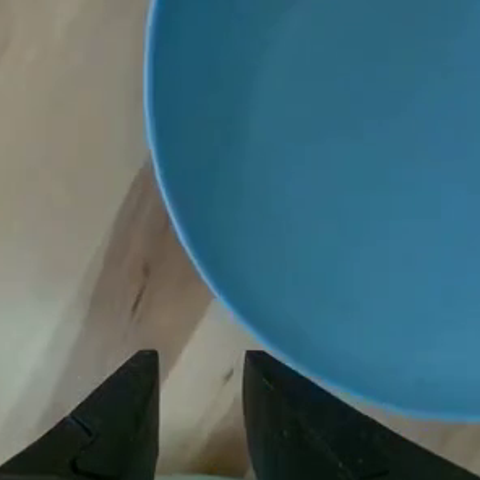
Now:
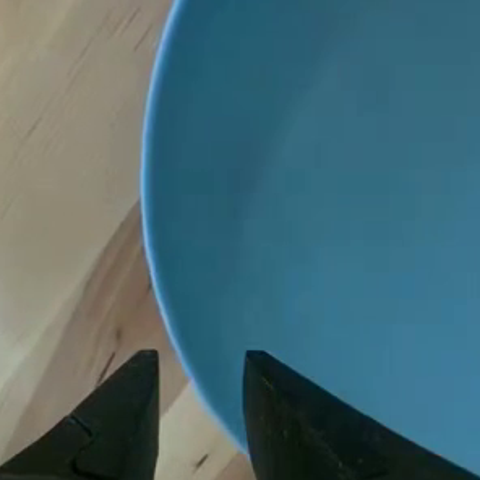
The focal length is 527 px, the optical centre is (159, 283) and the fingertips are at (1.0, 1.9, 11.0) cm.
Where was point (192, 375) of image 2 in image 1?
[216, 291]
